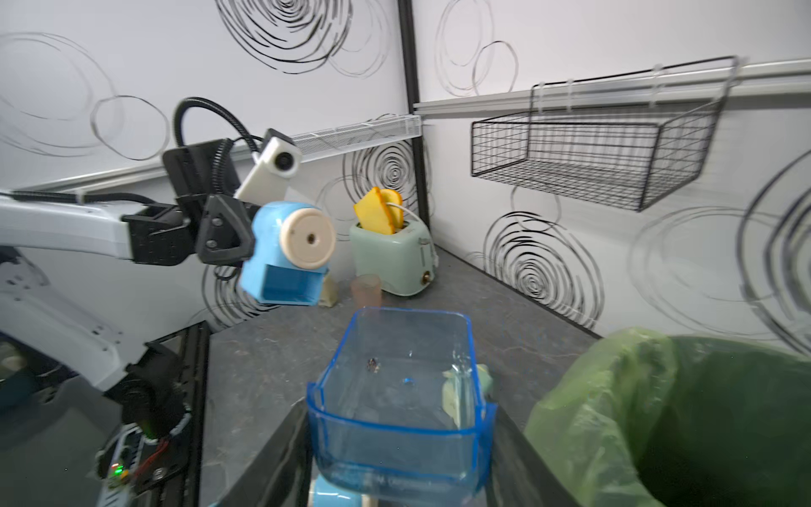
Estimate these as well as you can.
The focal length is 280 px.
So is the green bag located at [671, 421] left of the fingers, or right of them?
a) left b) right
b)

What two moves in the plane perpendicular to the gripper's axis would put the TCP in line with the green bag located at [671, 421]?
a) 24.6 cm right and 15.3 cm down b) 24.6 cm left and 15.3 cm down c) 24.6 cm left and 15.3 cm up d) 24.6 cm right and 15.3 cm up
a)

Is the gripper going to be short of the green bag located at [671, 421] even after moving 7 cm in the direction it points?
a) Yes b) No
a)

